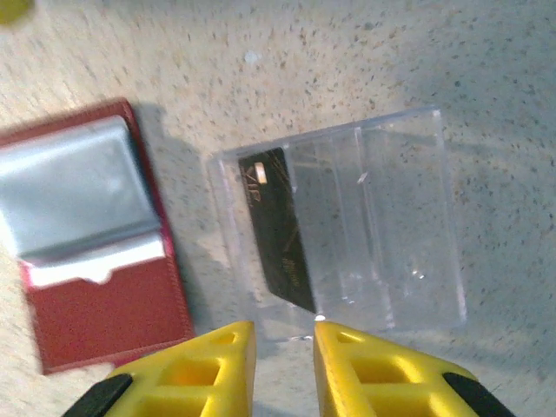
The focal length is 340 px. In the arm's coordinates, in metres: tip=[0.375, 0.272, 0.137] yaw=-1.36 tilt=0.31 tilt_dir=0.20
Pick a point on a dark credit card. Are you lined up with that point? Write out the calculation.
Dark credit card: at (279, 231)
Spot straight below the gripper: (282, 253)
Offset right in the picture ≈ -0.002 m
Offset up in the picture ≈ 0.012 m
Picture right, in the arm's axes = (cos(yaw), sin(yaw)) = (cos(-1.36), sin(-1.36)) = (0.209, -0.978)
Picture up, in the arm's axes = (-sin(yaw), cos(yaw)) = (0.978, 0.209)
Move = offset right × picture right + offset up × picture up = -0.002 × (0.209, -0.978) + 0.012 × (0.978, 0.209) = (0.011, 0.004) m
Target = tip + move = (0.375, 0.272) + (0.011, 0.004) = (0.386, 0.276) m
Length of the move = √(0.011² + 0.004²) = 0.012 m
Lined up (within 0.02 m)? 0.012 < 0.02, so yes
